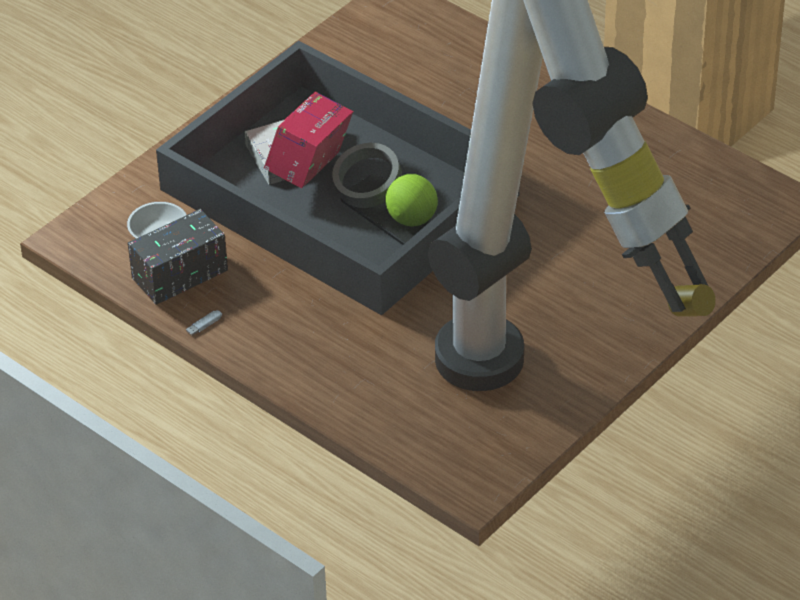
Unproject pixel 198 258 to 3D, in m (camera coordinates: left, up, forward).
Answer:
(0.268, 0.055, 3.667)

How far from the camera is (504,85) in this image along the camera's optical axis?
124.89 inches

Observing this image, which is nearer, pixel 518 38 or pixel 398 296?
pixel 518 38

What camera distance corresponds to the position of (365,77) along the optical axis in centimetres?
388.4

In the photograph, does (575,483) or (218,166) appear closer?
(218,166)

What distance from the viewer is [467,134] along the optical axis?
12.446 feet

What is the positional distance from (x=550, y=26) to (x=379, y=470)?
27.28 inches

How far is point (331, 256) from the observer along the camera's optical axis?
364.9 cm

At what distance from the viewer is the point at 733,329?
4.786 metres

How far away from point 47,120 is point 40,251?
1.499m

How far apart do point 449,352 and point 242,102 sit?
21.86 inches

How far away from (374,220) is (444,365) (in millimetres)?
310

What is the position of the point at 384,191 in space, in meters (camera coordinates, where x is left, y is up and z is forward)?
(0.021, 0.148, 3.764)

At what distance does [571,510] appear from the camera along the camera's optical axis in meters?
4.497

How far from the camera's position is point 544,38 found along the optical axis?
3051mm

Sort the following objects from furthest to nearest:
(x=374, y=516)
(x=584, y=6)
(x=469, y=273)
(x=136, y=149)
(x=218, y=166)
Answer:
1. (x=136, y=149)
2. (x=374, y=516)
3. (x=218, y=166)
4. (x=469, y=273)
5. (x=584, y=6)

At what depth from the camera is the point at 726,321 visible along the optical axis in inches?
188.98
